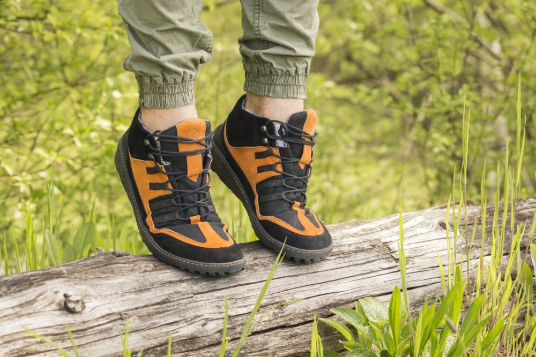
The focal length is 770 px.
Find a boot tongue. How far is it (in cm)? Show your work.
Pixel: (187, 160)
Edges: (185, 120), (190, 216)
Apparent span = sqrt((190 - 185)**2 + (216 - 120)**2) = 96 px
Real span ~ 13.9 cm
Depth = focal length * real span / apparent span = 770 * 13.9 / 96 = 111.5 cm
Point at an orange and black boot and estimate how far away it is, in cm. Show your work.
Pixel: (273, 179)
Edges: (239, 100), (309, 261)
Apparent span = sqrt((309 - 239)**2 + (261 - 100)**2) = 176 px
Real span ~ 26.6 cm
Depth = focal length * real span / apparent span = 770 * 26.6 / 176 = 116.4 cm
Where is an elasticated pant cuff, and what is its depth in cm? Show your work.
Pixel: (276, 85)
Edges: (244, 82), (305, 87)
Apparent span = sqrt((305 - 244)**2 + (87 - 82)**2) = 61 px
Real span ~ 9.2 cm
Depth = focal length * real span / apparent span = 770 * 9.2 / 61 = 116.1 cm
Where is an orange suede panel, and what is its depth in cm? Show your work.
Pixel: (255, 178)
Edges: (223, 127), (306, 235)
Apparent span = sqrt((306 - 223)**2 + (235 - 127)**2) = 136 px
Real span ~ 21.0 cm
Depth = focal length * real span / apparent span = 770 * 21.0 / 136 = 118.9 cm
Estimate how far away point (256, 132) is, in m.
1.173
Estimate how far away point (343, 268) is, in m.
1.166
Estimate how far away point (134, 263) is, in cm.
108.4
